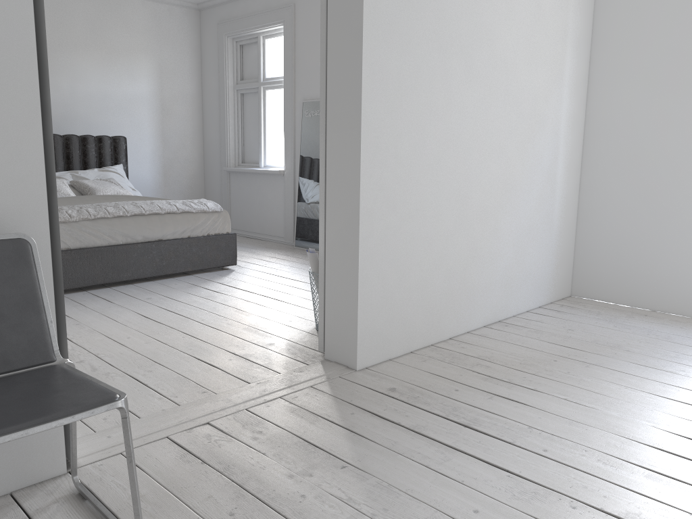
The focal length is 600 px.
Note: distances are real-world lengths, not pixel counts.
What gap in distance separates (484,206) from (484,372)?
41.0 inches

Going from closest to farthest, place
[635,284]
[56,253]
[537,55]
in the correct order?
[56,253] < [537,55] < [635,284]

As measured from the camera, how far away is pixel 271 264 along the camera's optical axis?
550cm

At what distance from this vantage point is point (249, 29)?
677 centimetres

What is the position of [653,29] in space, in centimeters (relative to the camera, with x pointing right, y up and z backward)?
(198, 147, -385)

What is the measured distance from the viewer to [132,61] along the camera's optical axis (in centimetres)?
694

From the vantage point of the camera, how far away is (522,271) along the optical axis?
3.88m

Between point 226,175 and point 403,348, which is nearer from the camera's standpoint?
point 403,348

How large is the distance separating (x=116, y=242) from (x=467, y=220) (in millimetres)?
2649

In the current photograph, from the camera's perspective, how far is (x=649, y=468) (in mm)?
2000

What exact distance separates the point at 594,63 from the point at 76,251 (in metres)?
3.86

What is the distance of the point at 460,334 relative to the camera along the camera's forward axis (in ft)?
11.4

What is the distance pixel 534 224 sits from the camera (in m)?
3.91

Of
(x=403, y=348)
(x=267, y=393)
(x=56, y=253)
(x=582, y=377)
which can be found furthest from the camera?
(x=403, y=348)

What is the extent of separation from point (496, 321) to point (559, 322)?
1.30 feet

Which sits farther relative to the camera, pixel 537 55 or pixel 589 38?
pixel 589 38

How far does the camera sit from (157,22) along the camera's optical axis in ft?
23.2

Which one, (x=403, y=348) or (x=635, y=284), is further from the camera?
(x=635, y=284)

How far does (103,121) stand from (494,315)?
203 inches

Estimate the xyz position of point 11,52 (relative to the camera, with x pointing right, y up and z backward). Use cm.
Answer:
(-93, 57, -166)

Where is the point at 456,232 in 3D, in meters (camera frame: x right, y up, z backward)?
(0.61, 0.14, -3.30)

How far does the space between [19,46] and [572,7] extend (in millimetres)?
3414

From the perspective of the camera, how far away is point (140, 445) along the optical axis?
2.11 m
